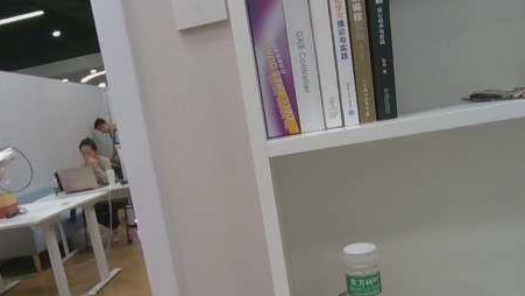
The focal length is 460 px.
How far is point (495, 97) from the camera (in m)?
0.56
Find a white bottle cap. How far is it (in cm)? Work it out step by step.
Position in the image: (360, 254)
Edge pixels: (343, 255), (376, 255)
Apparent size = 376 - 343 = 33 px
Physical size ~ 3.7 cm
Distance from the camera = focal length * physical size / apparent size = 460 * 3.7 / 33 = 51.6 cm
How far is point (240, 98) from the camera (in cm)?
76.4
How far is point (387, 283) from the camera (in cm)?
78.7
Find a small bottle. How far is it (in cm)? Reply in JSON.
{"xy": [362, 293], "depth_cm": 54.1}
